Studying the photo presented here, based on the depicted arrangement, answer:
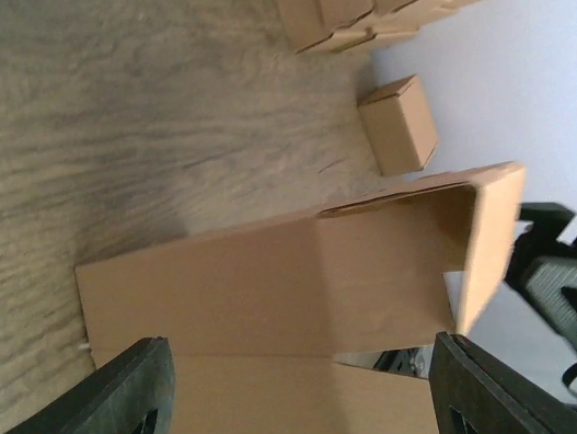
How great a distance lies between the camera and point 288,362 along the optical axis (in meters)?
0.164

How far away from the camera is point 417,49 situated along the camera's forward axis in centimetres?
66.6

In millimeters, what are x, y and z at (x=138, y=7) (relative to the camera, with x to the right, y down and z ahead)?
(-113, -158, 319)

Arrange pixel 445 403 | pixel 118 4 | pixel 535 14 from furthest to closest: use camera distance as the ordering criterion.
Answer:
pixel 535 14, pixel 118 4, pixel 445 403

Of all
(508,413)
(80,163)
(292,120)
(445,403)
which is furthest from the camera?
(292,120)

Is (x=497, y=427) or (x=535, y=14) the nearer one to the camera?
(x=497, y=427)

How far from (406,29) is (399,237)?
0.556 metres

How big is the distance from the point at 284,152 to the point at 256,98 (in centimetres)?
6.2

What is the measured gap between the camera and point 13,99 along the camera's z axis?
244 mm

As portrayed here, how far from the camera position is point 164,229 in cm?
31.5

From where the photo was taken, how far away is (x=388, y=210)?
13.5cm

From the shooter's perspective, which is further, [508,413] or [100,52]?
[100,52]

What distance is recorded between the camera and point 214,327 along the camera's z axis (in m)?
0.185

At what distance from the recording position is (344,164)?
53.9 centimetres

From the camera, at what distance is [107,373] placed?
7.6 cm

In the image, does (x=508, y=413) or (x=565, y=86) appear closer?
(x=508, y=413)

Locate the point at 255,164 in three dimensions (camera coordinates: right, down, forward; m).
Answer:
(-0.031, -0.049, 0.404)

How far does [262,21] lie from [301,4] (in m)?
0.047

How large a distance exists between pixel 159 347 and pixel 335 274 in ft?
0.229

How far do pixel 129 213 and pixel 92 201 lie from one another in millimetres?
27

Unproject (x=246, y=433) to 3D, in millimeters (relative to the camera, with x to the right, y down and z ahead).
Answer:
(-17, 91, 182)

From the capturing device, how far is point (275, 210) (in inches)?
16.46

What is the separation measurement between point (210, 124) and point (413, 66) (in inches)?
17.49
